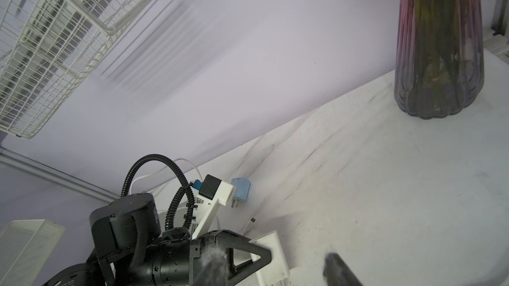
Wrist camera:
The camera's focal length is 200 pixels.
Judging by the wrist camera, the tool tip reaches alignment with the white charger at (277, 270) by moving down.
The z-distance from the camera to the white charger at (277, 270) is 10.7 in.
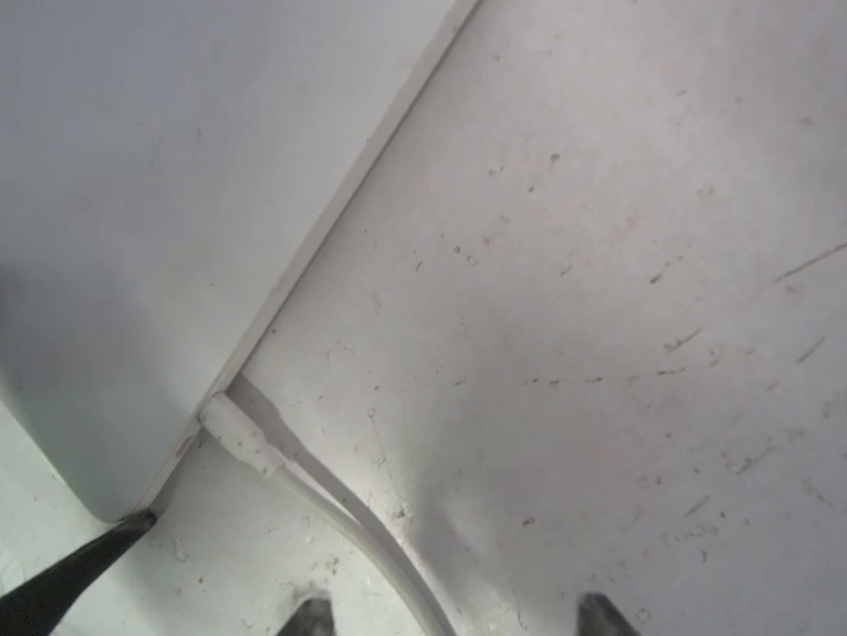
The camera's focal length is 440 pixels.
Judging by the wrist camera, the tool tip reaches alignment with the charger plug at (237, 431) by moving up.
The z-distance from the camera to the charger plug at (237, 431) is 5.3 in.
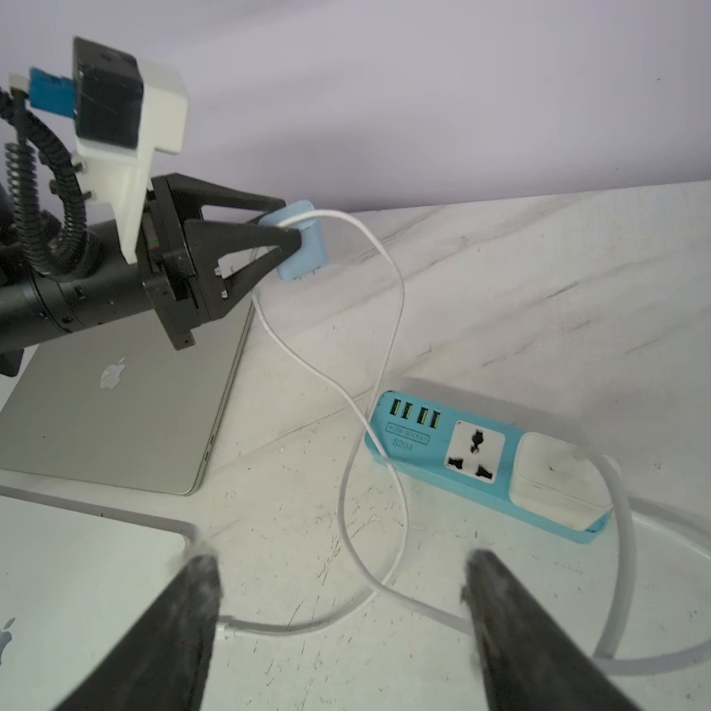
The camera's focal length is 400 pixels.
Judging by the wrist camera, the tool tip reaches alignment with the white laptop at (22, 585) by moving down.
The z-distance from the camera to the white laptop at (22, 585) is 14.1 in.
